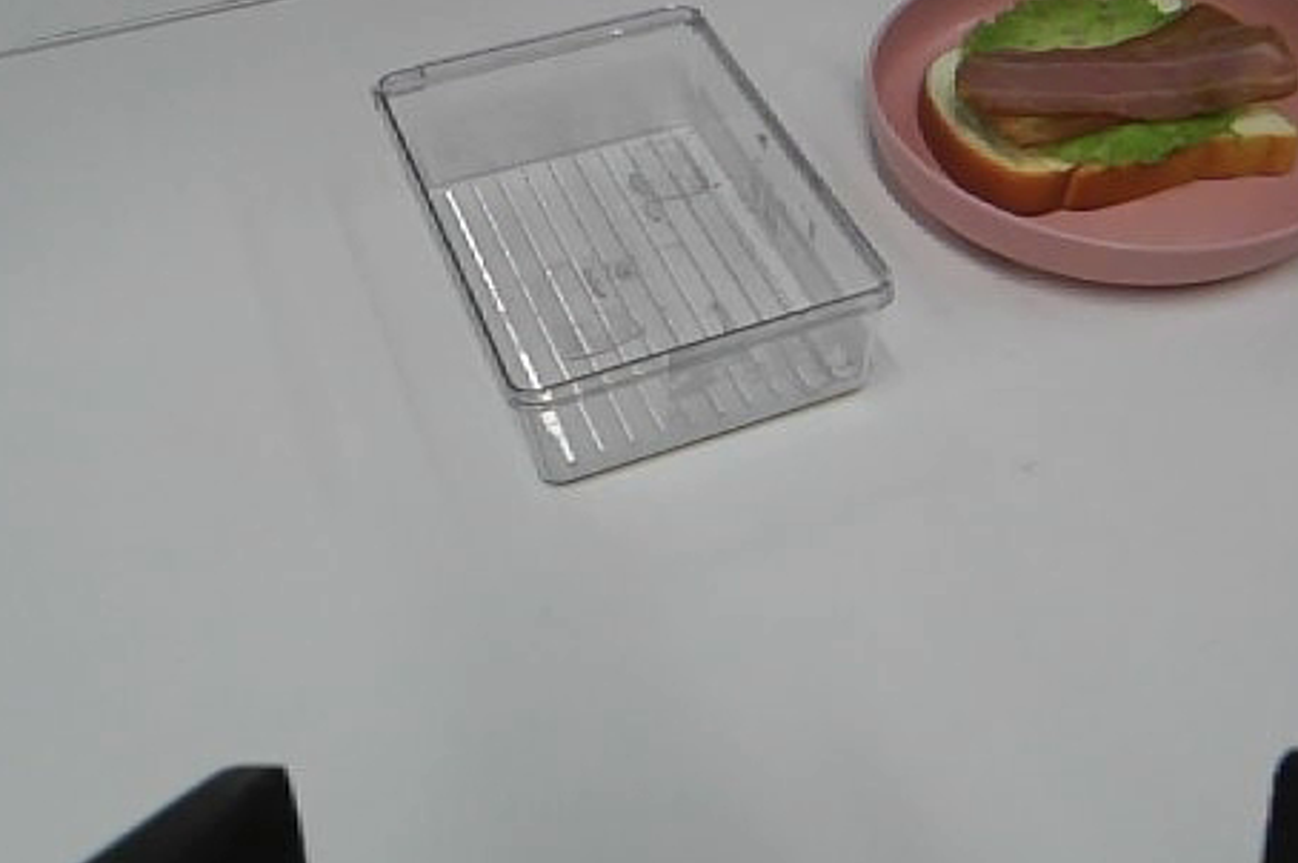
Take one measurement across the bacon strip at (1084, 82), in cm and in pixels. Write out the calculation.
Actual span ≈ 13.3 cm
Edges: (973, 106), (1283, 41)
Apparent span = √((1283 - 973)² + (106 - 41)²) = 317 px
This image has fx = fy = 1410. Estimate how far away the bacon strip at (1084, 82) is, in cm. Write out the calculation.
Depth = focal length · actual span / apparent span = 1410 · 13.3 / 317 = 59.2 cm
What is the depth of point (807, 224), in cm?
52.1
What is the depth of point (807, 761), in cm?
40.3
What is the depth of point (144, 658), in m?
0.425
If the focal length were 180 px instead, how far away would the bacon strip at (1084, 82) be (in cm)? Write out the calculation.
Depth = focal length · actual span / apparent span = 180 · 13.3 / 317 = 7.6 cm
